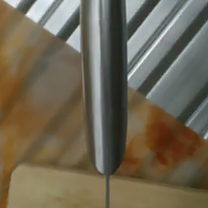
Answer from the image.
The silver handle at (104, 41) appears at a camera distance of 15.2 cm.
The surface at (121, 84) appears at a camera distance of 15.7 cm.
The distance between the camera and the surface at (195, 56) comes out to 36.3 cm.
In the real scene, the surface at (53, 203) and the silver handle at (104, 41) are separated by 23.4 cm, point to point.
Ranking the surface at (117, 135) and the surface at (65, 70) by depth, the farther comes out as the surface at (65, 70).
